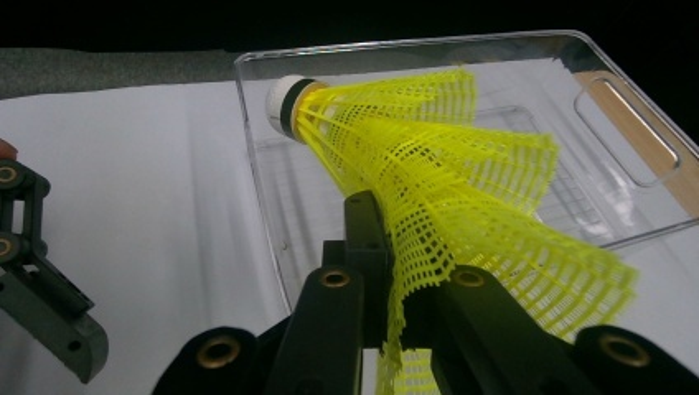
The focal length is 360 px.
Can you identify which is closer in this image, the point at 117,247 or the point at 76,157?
the point at 117,247

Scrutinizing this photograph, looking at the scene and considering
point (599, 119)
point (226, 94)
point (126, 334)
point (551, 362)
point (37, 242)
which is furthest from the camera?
point (599, 119)

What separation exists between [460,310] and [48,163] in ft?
0.900

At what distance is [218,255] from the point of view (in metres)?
0.217

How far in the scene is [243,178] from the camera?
0.811ft

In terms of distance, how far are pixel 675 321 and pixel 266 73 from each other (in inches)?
12.34

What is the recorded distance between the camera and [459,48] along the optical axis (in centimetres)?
25.0

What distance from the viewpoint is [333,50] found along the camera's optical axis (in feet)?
0.688

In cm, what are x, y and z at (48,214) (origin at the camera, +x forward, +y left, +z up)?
(21.3, 17.9, -1.0)

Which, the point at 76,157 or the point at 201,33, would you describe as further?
the point at 201,33

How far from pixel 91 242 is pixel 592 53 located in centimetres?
35.9

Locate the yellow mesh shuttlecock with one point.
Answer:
(437, 188)

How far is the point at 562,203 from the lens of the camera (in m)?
0.280

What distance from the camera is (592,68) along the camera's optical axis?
26.6cm

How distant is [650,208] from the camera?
0.956ft

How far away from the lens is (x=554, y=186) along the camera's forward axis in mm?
288

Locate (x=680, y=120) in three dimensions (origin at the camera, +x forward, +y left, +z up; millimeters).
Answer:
(1116, -1038, 240)

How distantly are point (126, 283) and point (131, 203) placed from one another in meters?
0.053
